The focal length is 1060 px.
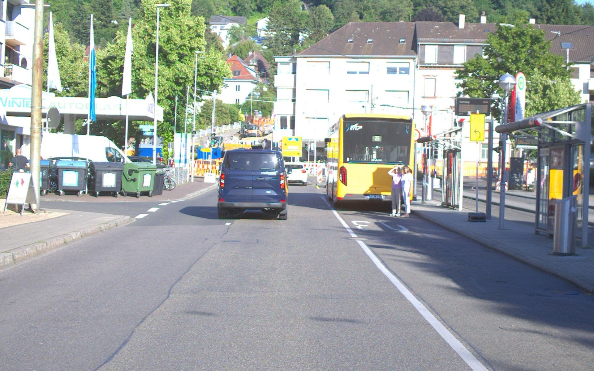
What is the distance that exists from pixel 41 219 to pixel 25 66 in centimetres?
4073

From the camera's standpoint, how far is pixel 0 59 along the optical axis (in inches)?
2428

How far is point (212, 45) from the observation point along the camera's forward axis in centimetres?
7903

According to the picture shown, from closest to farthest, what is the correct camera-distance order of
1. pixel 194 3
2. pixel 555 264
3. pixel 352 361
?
pixel 352 361 < pixel 555 264 < pixel 194 3

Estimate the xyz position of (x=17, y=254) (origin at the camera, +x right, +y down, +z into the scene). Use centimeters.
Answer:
(-450, 118, 1722)

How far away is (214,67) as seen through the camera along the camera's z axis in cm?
7780

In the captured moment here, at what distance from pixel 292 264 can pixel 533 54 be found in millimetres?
57944

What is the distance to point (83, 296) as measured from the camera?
12705 mm

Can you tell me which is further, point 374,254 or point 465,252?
point 465,252

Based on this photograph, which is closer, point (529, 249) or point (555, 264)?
point (555, 264)

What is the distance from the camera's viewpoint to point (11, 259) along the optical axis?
54.7 feet

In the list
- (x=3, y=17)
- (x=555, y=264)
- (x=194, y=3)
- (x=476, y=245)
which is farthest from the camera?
(x=194, y=3)

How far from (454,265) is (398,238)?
5.93 metres

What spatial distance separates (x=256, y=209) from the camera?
29278 millimetres

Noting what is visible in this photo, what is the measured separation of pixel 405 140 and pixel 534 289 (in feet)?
67.6

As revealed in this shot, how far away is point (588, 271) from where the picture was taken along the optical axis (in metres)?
16.2

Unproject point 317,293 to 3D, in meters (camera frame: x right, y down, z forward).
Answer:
(0.29, 1.40, 13.31)

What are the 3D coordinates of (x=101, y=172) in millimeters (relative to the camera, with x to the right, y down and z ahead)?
(-8028, -388, 44001)

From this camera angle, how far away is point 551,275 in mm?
16711

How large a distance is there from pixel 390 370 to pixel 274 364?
3.00 feet

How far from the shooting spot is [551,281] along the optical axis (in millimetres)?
15813

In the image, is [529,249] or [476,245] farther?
[476,245]

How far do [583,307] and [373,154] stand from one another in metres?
22.4
